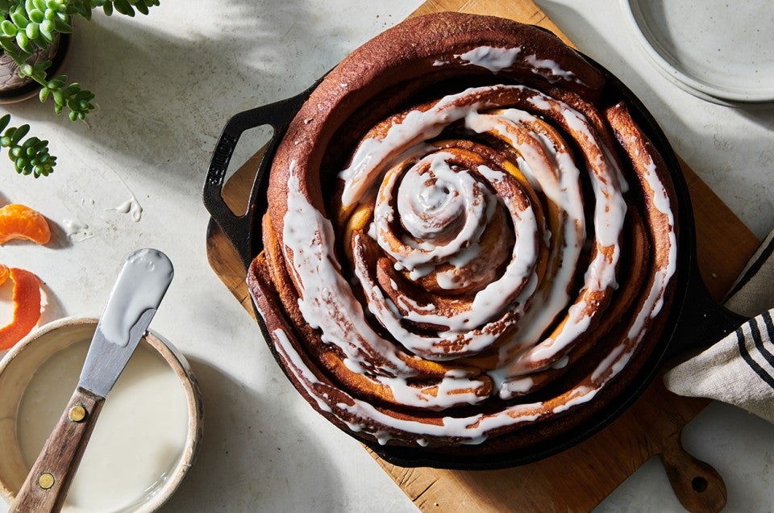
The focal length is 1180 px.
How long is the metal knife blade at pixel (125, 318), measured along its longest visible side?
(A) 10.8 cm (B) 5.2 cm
A
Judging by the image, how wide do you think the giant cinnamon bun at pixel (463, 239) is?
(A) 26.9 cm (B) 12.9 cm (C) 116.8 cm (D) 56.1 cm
A
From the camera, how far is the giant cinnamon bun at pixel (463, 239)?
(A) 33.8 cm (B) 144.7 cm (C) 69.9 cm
C
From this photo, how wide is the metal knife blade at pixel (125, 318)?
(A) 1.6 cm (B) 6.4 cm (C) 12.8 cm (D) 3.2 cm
D
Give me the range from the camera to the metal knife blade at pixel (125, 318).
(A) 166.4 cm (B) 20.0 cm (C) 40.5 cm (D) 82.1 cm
D
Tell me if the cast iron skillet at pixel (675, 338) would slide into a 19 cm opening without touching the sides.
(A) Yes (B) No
B
